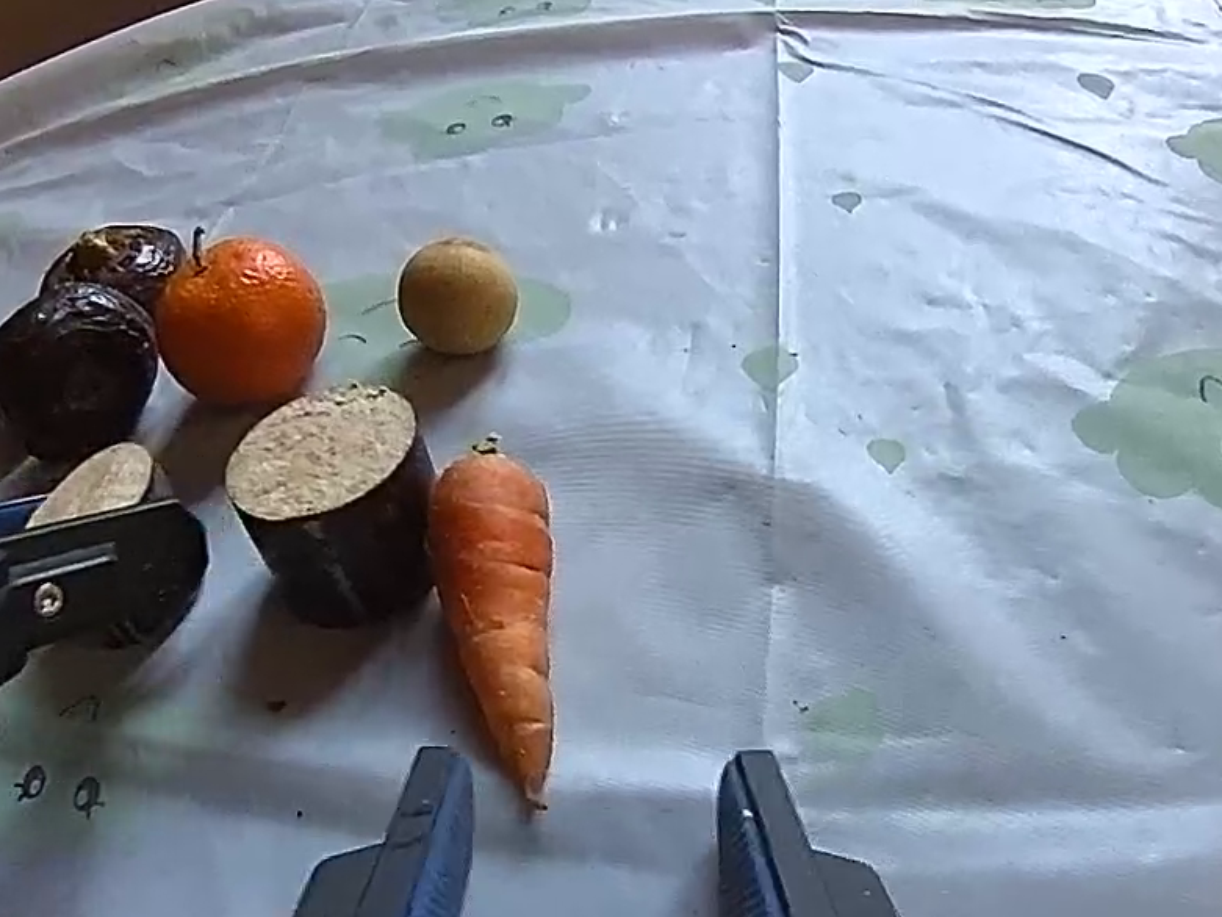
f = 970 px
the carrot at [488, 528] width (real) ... 1.6 centimetres
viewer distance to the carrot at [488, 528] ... 15.0 centimetres
